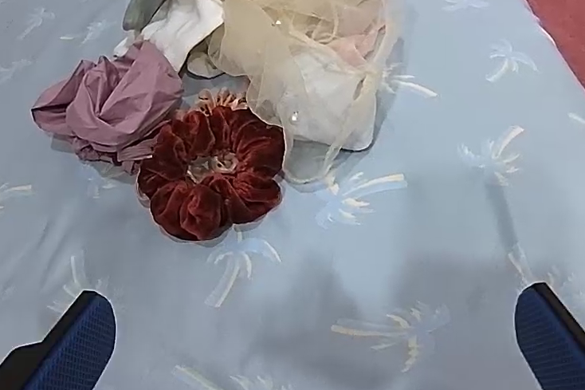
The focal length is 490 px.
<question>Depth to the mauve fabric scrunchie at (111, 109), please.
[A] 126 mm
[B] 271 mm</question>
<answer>B</answer>
